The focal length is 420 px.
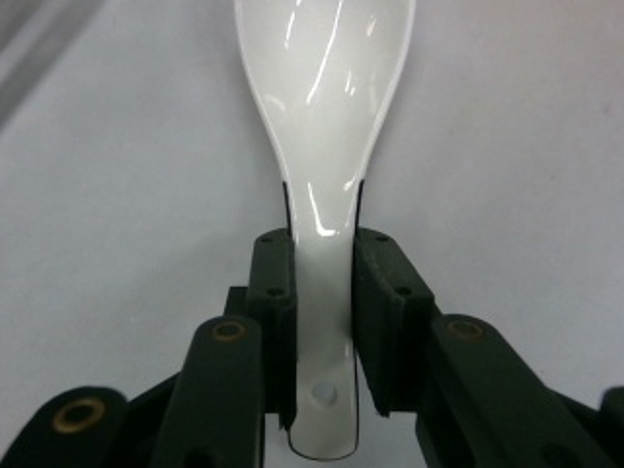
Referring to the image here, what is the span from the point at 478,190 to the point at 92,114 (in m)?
0.110

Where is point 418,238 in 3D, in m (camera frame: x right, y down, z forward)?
(0.030, 0.001, 0.121)

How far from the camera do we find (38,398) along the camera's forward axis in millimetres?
108

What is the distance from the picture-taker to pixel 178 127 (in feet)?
0.376

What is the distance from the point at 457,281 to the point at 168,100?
9.5cm

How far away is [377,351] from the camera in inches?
2.94

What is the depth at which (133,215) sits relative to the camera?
0.112m

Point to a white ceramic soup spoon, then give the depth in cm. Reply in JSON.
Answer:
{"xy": [322, 125], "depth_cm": 8.9}

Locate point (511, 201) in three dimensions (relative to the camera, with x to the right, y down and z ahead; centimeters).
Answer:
(5.7, -0.9, 12.5)

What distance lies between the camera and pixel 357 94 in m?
0.090

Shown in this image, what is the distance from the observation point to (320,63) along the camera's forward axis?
88mm

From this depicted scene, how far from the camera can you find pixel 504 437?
4.8cm

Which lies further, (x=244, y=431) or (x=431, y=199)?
(x=431, y=199)

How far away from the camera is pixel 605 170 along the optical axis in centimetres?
12.9

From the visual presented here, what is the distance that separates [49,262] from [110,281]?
0.056 feet

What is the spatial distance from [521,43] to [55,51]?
133 millimetres

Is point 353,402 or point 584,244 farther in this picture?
point 584,244
